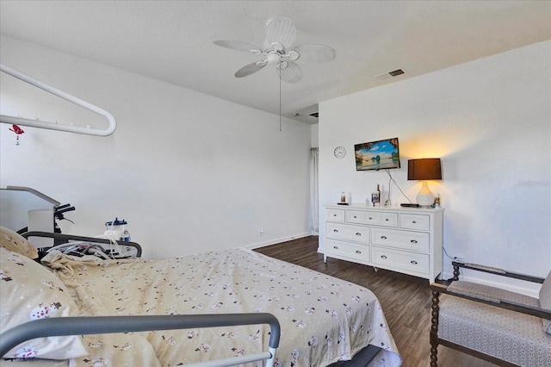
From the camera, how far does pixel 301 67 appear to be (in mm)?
3355

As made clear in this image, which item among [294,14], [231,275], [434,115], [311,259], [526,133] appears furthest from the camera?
[311,259]

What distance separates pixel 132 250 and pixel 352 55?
3.45 metres

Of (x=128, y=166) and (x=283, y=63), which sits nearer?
(x=283, y=63)

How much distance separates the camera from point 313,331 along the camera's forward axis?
1280mm

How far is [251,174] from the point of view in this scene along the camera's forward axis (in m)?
5.08

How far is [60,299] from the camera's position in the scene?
95cm

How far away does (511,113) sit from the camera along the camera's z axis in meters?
3.00

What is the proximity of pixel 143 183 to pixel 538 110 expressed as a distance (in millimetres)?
5080

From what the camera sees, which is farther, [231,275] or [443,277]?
[443,277]

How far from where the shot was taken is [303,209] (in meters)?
6.21

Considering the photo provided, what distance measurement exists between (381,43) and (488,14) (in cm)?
92

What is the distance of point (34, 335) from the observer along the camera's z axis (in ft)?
2.04

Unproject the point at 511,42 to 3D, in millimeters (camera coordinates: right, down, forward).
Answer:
(2662, -1586, 2809)

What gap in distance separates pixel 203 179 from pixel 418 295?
3542 millimetres

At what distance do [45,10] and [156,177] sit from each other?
7.01ft

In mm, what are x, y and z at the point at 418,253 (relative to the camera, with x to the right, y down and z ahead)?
(1834, 898, 3189)

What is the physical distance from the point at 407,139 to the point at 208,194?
335 centimetres

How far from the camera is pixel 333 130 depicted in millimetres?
4625

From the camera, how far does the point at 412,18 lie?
238 centimetres

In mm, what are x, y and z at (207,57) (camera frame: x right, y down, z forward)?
(-839, -1566, 3096)

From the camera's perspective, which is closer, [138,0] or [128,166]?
[138,0]

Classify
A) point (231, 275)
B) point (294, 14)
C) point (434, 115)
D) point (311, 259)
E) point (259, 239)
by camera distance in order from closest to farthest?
point (231, 275) → point (294, 14) → point (434, 115) → point (311, 259) → point (259, 239)
